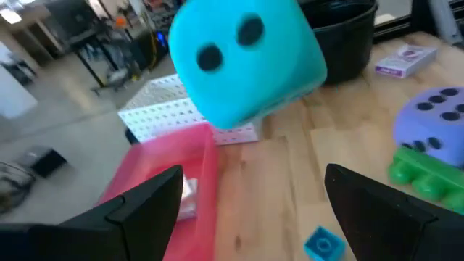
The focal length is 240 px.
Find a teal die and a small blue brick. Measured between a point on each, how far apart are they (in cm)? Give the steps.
Teal die: at (247, 56), depth ≈ 13.1 cm
Small blue brick: at (324, 246), depth ≈ 25.7 cm
Difference across the image ≈ 19.1 cm
Depth difference = 25.7 - 13.1 = 12.6 cm
Straight-line distance = sqrt(difference across the image^2 + depth difference^2) = sqrt(19.1^2 + 12.6^2) = 22.9 cm
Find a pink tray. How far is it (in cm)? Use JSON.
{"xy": [184, 148], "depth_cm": 48.6}
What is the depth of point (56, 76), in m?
5.104
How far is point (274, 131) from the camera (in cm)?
46.9
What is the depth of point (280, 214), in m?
0.325
